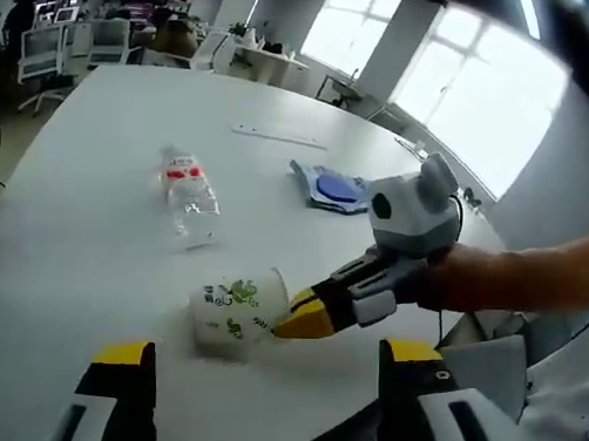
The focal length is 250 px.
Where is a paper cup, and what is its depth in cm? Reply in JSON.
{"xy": [235, 311], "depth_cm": 19.1}
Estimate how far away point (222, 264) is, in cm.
28.7
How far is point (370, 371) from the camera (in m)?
0.253
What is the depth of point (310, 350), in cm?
25.1
